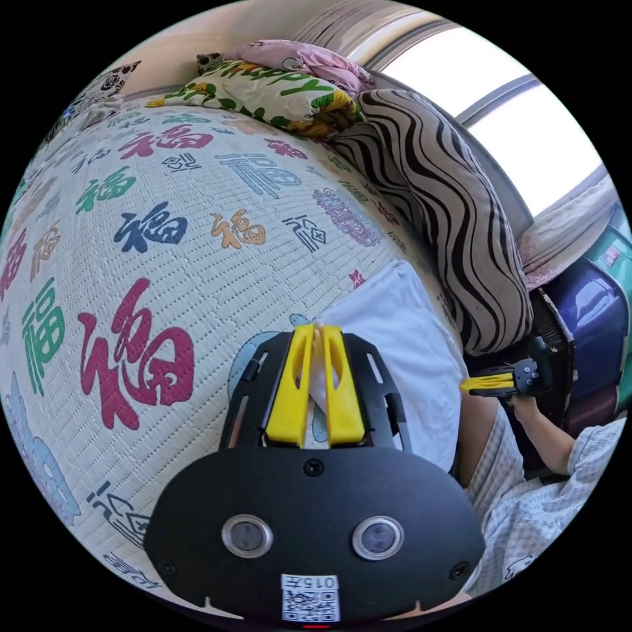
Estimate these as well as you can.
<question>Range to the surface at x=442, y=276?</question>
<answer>Estimated at 52.1 cm.</answer>
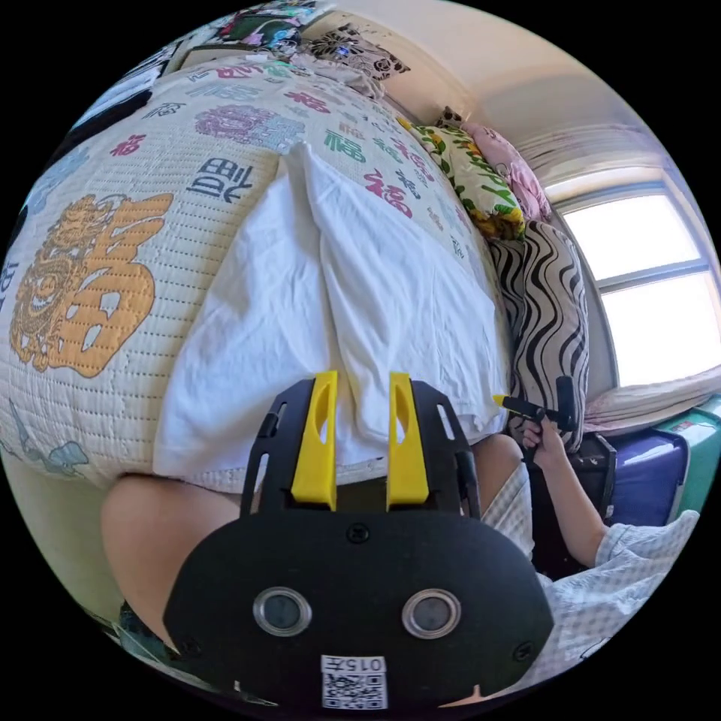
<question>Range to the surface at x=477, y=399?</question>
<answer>Estimated at 39.3 cm.</answer>
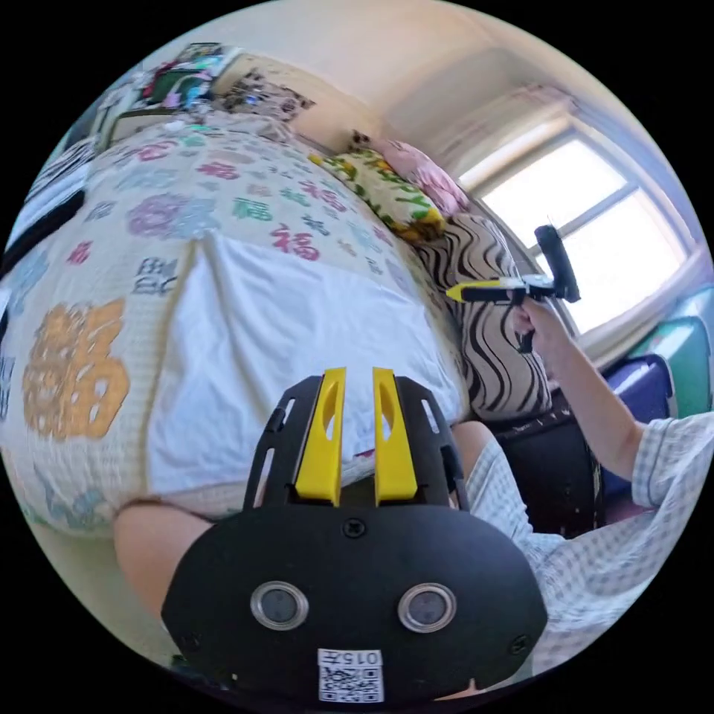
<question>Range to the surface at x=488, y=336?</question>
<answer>Estimated at 70.0 cm.</answer>
